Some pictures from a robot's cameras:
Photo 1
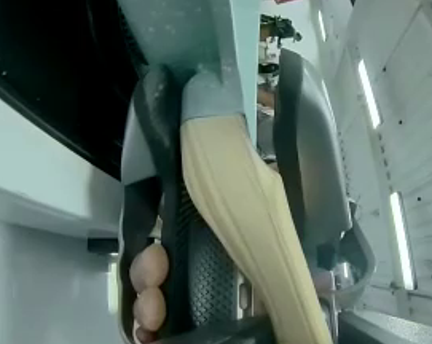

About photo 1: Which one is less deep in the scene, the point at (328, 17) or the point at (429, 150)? point at (429, 150)
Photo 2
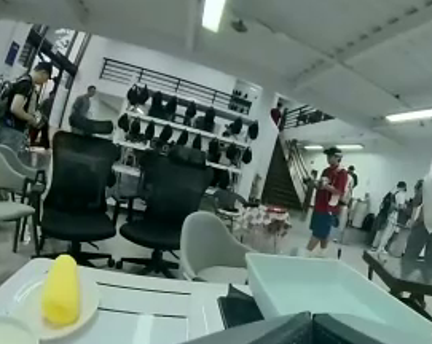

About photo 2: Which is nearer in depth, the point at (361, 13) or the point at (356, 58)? point at (361, 13)
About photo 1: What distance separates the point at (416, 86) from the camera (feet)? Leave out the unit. 7.2
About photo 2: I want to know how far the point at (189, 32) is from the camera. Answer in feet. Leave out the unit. 11.0
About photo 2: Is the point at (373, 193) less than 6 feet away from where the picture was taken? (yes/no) No.
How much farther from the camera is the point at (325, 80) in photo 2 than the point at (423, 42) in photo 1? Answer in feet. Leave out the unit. 5.1
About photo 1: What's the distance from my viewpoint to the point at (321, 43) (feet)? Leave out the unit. 15.9
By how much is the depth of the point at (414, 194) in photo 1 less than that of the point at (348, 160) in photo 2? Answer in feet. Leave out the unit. 6.9
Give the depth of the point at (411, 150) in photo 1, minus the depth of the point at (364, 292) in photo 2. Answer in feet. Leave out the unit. 7.0
